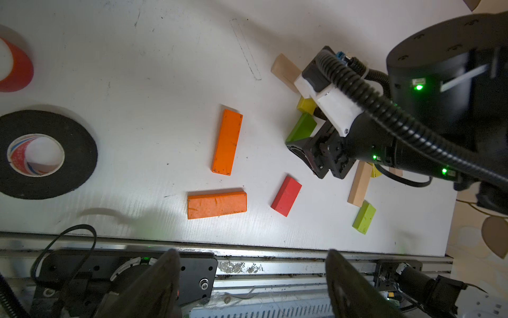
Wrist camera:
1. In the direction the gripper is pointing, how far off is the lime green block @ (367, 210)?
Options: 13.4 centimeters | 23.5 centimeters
23.5 centimeters
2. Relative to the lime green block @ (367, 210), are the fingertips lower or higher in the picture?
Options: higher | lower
lower
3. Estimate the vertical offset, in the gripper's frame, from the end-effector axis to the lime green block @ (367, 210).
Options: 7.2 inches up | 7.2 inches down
7.2 inches down
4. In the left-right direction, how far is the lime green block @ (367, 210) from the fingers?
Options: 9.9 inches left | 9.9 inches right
9.9 inches right
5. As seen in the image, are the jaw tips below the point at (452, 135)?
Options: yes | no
yes
